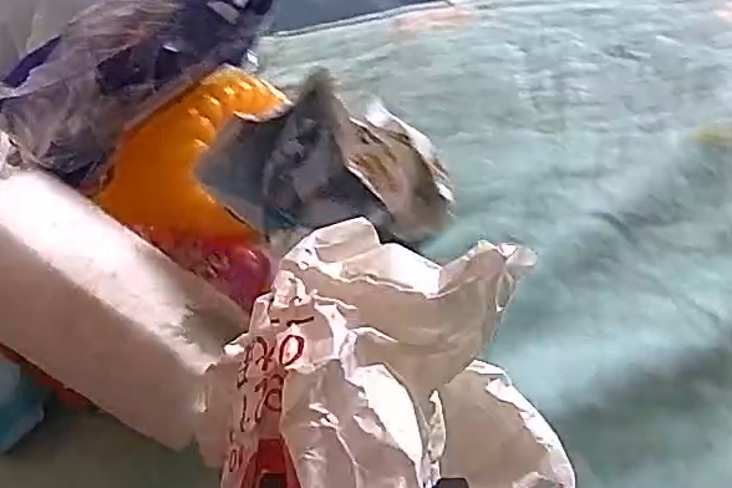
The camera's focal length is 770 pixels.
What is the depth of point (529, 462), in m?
0.124
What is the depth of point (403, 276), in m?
0.125
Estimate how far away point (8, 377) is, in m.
0.241
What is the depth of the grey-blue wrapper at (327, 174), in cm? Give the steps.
Actual size: about 6.0 cm
Endpoints: (252, 117), (419, 244)
Size in pixels = sqrt((419 - 252)^2 + (244 - 117)^2) = 210 px
Depth = focal length * actual size / size in pixels = 770 * 6.0 / 210 = 22.0 cm
